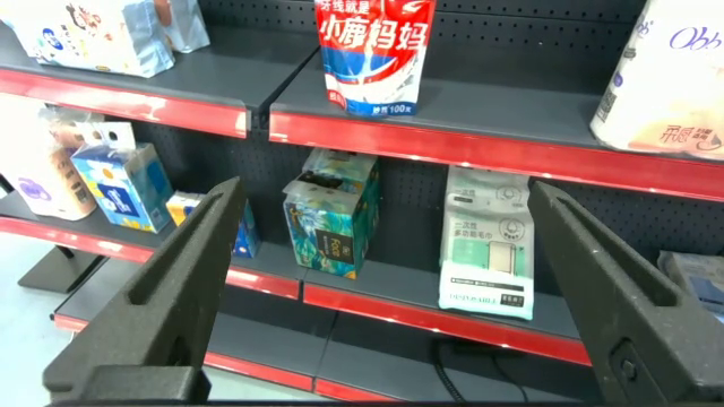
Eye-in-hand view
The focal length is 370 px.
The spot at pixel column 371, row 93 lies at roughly 18 inches from the camera.
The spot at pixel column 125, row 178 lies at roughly 28 inches from the camera.
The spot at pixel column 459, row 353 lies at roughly 38 inches from the camera.
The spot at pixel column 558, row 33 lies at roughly 23 inches from the camera.
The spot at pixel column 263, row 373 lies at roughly 36 inches from the camera.
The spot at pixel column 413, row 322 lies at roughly 27 inches from the camera.
